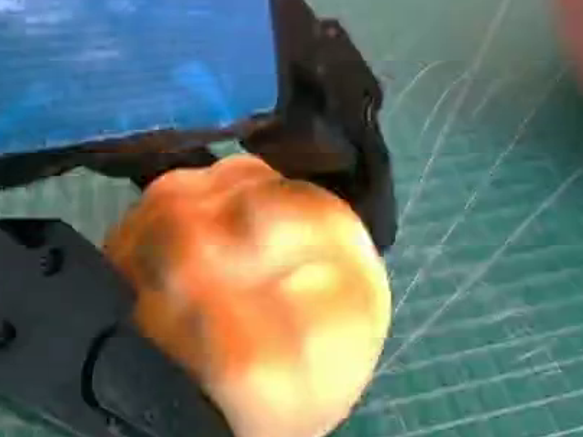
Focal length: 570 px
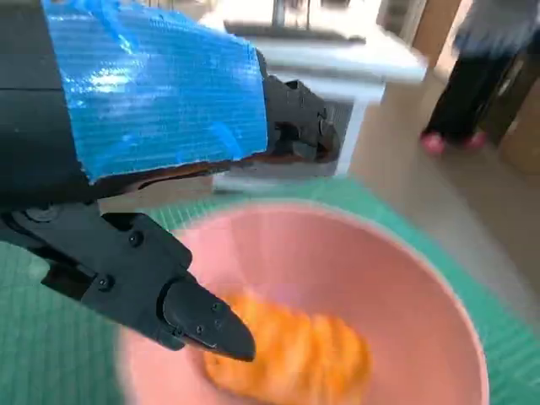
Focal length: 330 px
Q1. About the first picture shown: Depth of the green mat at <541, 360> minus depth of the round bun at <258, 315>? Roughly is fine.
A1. about 7 cm

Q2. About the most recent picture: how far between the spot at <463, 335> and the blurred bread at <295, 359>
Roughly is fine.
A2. about 10 cm

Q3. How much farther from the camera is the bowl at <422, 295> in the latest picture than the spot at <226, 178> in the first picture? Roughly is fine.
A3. 10 cm

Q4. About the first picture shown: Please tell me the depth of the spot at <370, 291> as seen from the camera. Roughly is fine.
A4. about 11 cm

